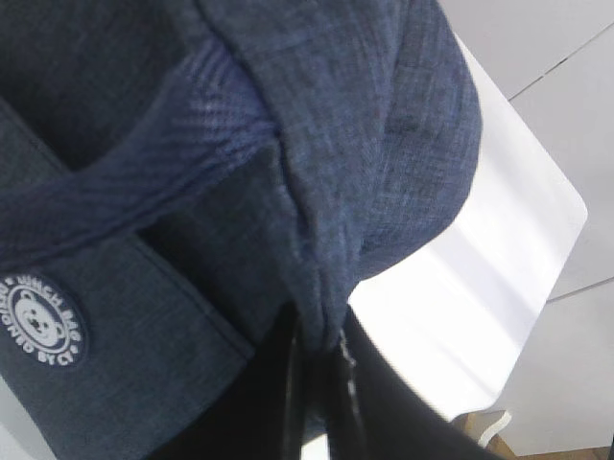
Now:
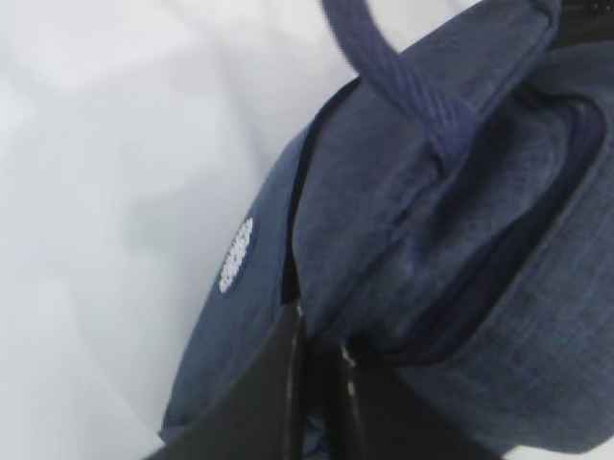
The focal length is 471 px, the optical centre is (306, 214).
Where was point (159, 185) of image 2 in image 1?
out of view
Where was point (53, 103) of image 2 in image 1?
out of view
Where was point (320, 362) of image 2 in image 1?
moved
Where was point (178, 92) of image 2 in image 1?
out of view
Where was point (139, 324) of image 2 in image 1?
out of view
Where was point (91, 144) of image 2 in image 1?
out of view
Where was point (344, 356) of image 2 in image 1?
on the gripper
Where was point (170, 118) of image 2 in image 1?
out of view
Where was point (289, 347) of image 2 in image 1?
on the gripper
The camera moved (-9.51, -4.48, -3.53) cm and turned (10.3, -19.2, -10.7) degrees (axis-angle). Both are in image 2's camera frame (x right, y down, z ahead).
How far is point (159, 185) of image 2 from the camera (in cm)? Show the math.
In image 1: out of view, so can't triangulate
Depth by eye ≈ 25.4 cm
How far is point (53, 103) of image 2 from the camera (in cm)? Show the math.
In image 1: out of view, so can't triangulate
Depth by eye ≈ 25.1 cm
